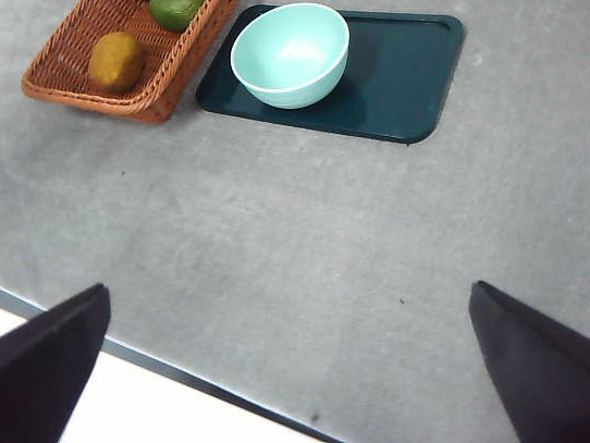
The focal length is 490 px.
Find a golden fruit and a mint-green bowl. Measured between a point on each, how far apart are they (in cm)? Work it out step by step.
Golden fruit: at (115, 61), depth ≈ 55.0 cm
Mint-green bowl: at (292, 52), depth ≈ 53.1 cm
Gap in the image plane ≈ 19.7 cm
Depth gap = 55.0 − 53.1 = 1.9 cm
Total distance = √(gap in the image plane² + depth gap²) = √(19.7² + 1.9²) = 19.8 cm
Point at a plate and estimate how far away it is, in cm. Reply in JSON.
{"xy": [412, 72], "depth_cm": 49.7}
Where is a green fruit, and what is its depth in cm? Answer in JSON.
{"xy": [175, 3], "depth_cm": 57.0}
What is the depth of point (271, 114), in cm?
51.6
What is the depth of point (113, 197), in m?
0.516
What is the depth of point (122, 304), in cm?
44.7
